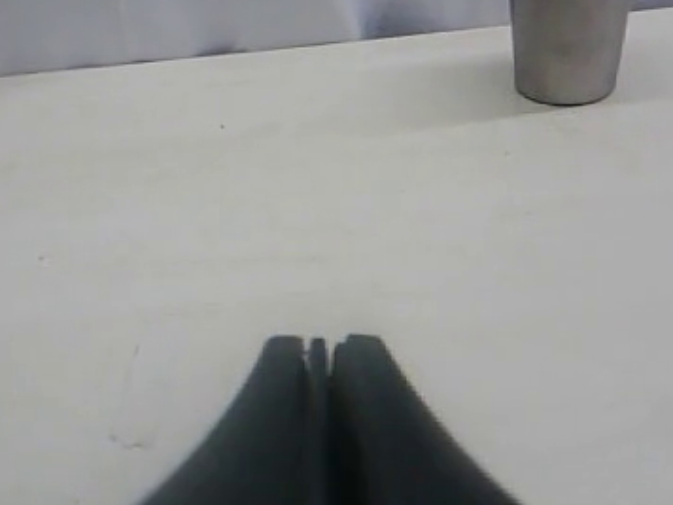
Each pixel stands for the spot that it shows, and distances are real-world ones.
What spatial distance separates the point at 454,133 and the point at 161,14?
23.8 centimetres

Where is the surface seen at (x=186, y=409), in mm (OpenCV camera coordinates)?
(-60, 62, 375)

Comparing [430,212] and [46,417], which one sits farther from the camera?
[430,212]

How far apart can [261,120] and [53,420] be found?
257 millimetres

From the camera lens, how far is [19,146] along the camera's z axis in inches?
22.69

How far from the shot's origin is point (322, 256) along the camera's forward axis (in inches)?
17.77

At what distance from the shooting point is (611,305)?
15.91 inches

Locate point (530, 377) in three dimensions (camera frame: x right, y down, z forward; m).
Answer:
(0.077, 0.049, 0.373)

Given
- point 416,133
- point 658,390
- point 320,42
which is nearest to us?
point 658,390

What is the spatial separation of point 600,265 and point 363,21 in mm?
309

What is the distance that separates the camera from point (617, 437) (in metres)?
0.344

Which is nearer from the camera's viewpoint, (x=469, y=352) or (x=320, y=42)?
(x=469, y=352)

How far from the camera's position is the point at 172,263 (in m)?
0.458

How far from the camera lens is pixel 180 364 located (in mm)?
398

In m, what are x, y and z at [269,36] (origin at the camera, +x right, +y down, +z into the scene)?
(-0.048, -0.155, 0.658)

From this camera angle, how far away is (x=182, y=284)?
0.443 metres

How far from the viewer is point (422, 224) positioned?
0.466 m

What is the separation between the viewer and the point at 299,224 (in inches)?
18.74

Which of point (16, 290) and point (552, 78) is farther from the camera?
point (552, 78)

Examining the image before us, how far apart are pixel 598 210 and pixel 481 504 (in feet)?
1.327

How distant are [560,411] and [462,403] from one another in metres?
0.037

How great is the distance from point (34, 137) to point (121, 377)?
24.8cm

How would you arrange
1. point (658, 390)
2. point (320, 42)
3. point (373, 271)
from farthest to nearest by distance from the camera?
point (320, 42) > point (373, 271) > point (658, 390)
